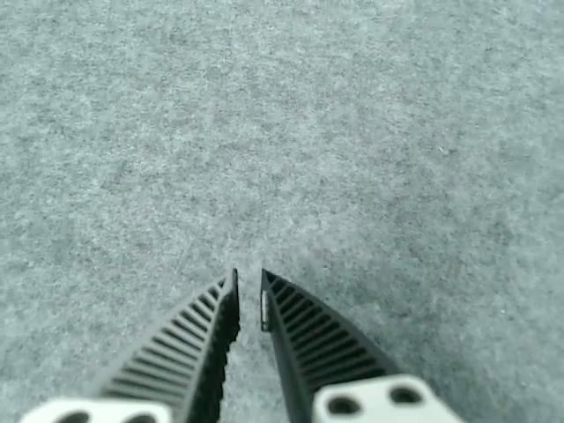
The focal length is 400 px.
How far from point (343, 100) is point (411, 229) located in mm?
67

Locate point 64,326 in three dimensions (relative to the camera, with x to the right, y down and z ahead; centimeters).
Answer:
(-7.8, 4.4, 15.1)

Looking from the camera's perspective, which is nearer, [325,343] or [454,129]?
[325,343]

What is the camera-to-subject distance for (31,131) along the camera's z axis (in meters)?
0.17

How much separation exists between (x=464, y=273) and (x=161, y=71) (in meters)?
0.16

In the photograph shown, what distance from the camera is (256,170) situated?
0.578ft

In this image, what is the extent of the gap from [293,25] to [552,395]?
0.640 ft

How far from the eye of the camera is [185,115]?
180 mm

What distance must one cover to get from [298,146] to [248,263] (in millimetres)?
58

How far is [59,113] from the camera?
0.17m

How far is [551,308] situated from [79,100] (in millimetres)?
218

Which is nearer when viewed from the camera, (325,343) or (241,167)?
(325,343)

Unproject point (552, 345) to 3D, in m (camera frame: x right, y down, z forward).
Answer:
(0.112, 0.055, 0.161)

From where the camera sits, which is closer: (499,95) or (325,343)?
(325,343)

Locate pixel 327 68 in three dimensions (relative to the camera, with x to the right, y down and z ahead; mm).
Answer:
(25, -66, 189)

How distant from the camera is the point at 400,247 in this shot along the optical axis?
16.7 centimetres

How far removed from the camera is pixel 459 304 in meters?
0.16

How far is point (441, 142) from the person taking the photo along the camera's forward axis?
7.00 inches

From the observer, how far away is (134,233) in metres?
0.16

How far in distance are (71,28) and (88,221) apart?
0.302 feet

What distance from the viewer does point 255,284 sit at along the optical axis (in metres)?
0.16
